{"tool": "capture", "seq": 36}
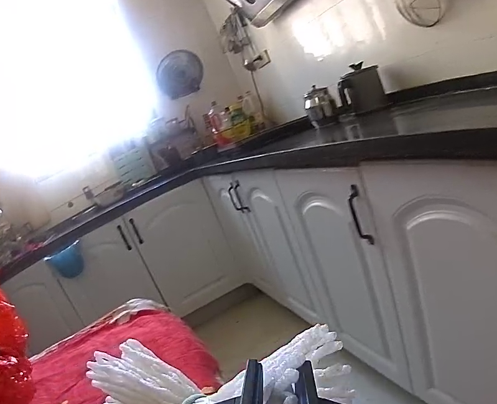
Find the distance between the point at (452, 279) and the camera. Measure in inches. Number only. 21.8
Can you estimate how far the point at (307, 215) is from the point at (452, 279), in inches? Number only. 18.8
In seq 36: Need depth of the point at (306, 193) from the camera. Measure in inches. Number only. 37.0
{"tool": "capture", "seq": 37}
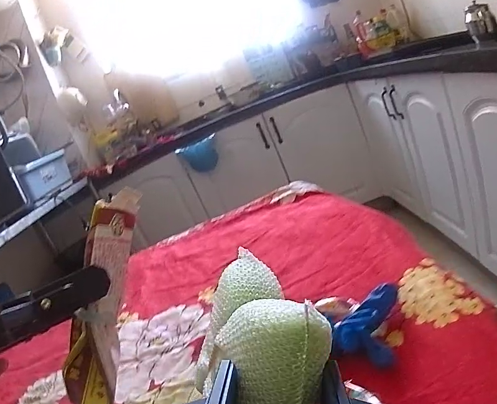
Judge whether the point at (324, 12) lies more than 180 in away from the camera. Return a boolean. False
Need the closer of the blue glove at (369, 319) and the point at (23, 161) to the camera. blue glove at (369, 319)
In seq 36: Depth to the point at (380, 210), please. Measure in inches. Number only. 26.8
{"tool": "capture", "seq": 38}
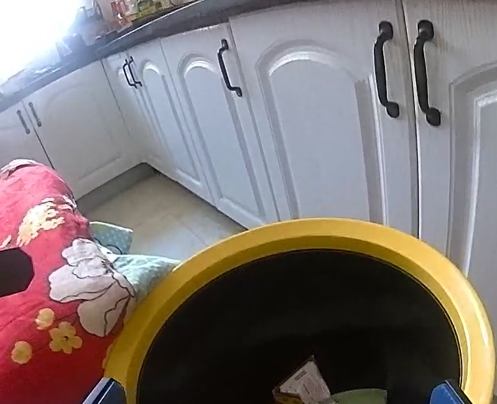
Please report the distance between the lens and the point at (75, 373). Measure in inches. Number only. 9.2
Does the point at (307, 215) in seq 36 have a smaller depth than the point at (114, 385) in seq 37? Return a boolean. False
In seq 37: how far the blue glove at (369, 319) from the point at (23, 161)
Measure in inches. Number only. 67.5
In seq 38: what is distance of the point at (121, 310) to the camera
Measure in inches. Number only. 10.6
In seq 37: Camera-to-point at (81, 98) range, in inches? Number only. 78.4
